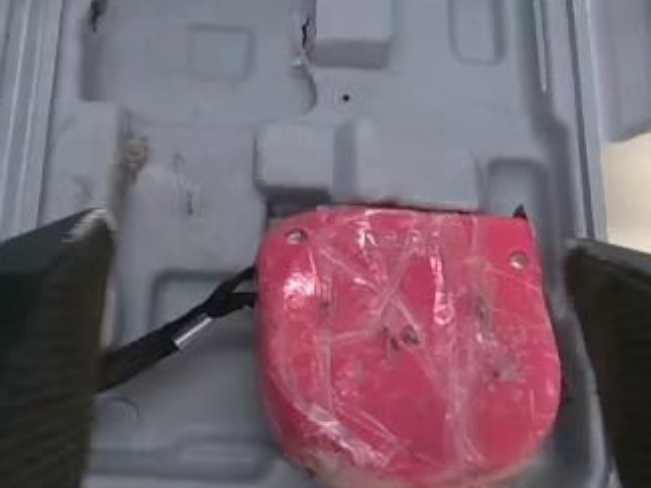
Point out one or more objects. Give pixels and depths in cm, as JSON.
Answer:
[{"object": "pink tape measure", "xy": [412, 353], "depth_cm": 14.7}]

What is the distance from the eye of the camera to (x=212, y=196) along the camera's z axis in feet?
0.563

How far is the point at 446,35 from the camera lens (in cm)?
19.3

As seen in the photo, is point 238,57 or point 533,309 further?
point 238,57

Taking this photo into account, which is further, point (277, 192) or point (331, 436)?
point (277, 192)

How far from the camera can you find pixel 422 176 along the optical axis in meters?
0.169

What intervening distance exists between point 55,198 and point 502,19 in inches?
4.63

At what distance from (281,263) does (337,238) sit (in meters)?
0.012

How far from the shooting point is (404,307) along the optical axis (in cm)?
15.0

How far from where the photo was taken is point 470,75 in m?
0.191

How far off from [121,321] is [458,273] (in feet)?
0.224

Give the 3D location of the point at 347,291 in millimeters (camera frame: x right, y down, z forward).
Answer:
(4, 9, 149)

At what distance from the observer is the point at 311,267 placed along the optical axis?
0.150 m

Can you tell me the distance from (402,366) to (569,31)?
0.089m

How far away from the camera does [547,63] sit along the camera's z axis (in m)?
0.184

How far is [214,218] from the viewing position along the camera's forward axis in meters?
0.170

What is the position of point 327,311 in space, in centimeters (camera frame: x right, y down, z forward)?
(0.0, 1.2, 14.7)
